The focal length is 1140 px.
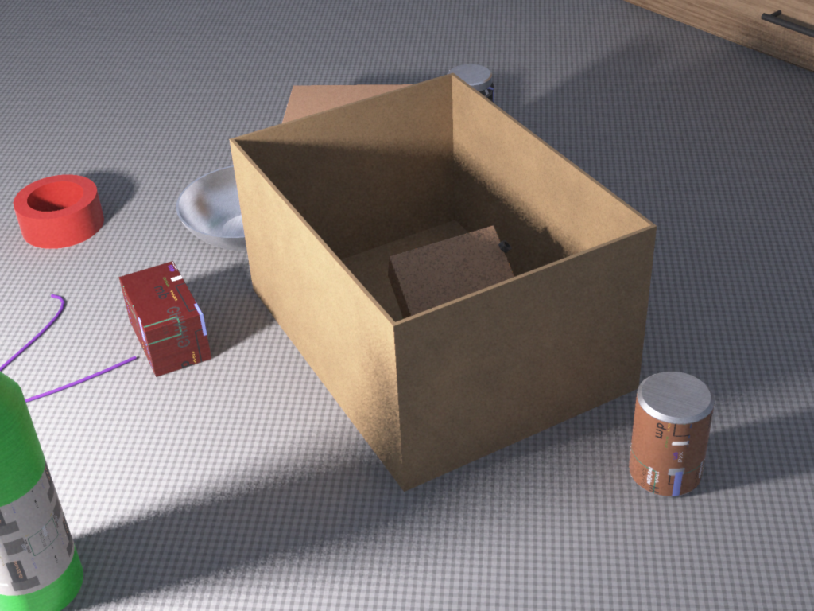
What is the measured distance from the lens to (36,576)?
103.0 centimetres

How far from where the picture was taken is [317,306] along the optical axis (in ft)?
4.01

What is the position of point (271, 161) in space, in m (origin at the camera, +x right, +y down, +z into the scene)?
(-0.161, -0.171, 1.352)

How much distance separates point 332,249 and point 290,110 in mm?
296

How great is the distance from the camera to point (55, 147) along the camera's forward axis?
1.76 m

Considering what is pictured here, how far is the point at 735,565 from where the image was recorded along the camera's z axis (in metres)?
1.08

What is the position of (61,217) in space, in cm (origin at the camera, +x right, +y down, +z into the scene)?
(-46.0, -11.7, 151.4)

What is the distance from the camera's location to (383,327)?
1.06 metres

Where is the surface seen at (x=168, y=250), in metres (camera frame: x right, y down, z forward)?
(-0.321, -0.074, 1.527)

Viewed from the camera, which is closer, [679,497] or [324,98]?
[679,497]

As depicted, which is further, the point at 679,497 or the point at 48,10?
the point at 48,10

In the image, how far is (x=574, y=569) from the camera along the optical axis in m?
1.08

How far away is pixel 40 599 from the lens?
1.05 metres

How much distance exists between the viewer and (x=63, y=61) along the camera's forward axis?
1993 mm

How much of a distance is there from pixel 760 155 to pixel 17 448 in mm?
1142

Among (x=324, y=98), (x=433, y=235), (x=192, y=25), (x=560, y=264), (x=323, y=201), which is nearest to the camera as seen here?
(x=560, y=264)

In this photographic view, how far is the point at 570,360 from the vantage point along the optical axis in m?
1.19

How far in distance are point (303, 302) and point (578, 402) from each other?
0.32 m

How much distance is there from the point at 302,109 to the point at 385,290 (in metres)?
0.38

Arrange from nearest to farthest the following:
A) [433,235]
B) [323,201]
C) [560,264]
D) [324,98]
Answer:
[560,264]
[323,201]
[433,235]
[324,98]

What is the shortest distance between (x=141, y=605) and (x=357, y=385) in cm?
30.5

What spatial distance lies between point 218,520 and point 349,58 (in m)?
1.03
